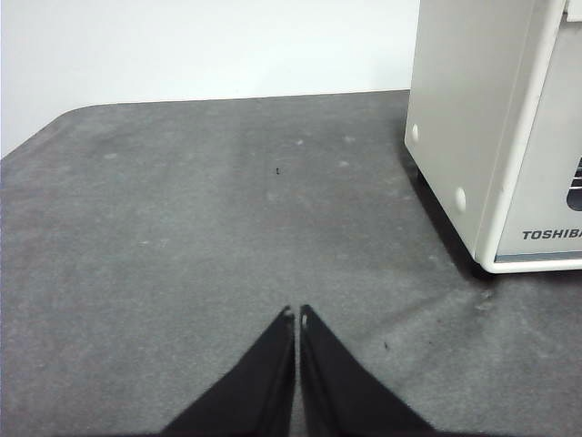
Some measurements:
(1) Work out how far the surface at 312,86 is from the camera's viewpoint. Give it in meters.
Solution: 0.704 meters.
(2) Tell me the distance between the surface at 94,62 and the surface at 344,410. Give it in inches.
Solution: 28.9 inches.
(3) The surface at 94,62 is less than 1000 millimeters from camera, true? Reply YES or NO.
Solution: YES.
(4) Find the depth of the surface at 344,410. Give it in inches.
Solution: 2.8 inches.
